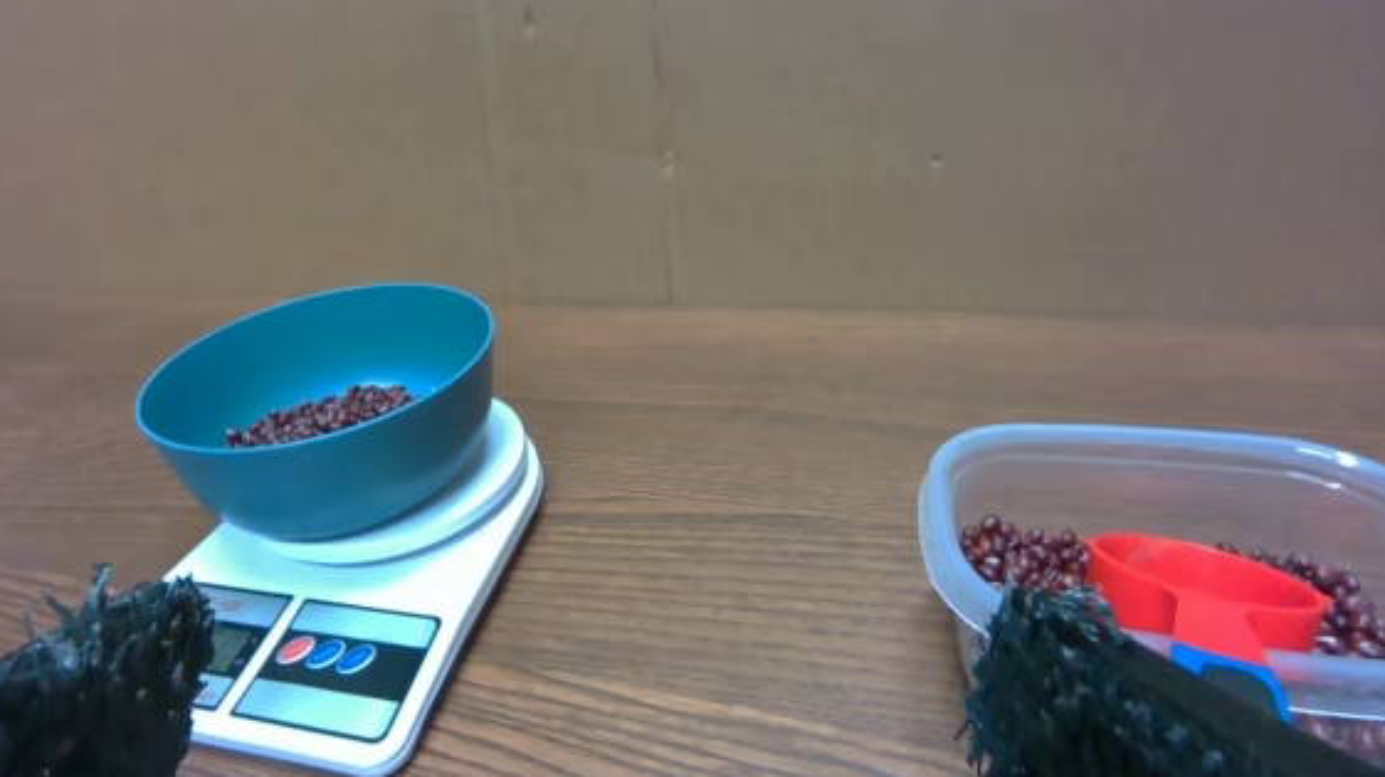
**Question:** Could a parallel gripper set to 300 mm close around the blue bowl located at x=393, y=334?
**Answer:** Yes

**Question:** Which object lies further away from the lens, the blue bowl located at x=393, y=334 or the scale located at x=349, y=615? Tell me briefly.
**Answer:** Farther: the blue bowl

